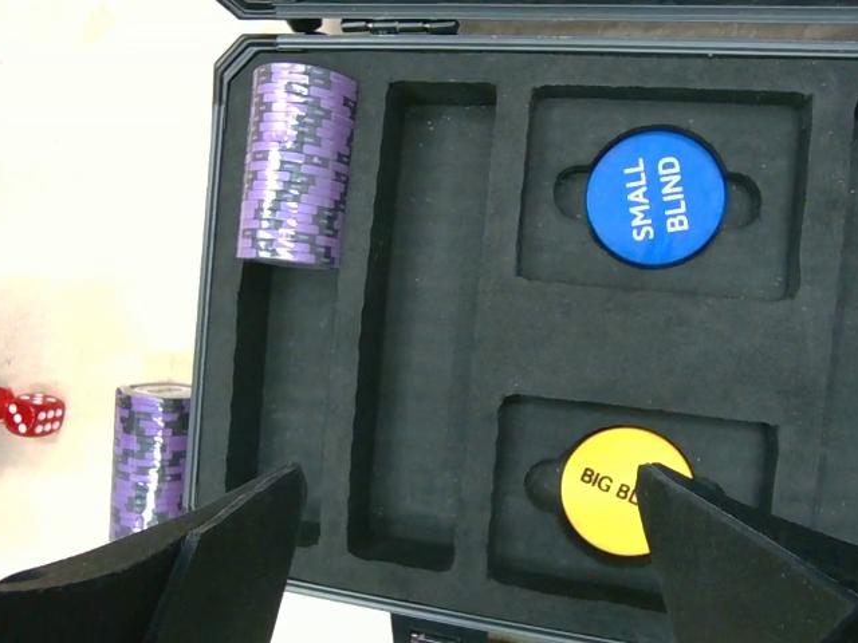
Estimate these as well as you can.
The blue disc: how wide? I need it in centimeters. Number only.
4.9
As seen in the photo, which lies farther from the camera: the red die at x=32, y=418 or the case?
red die
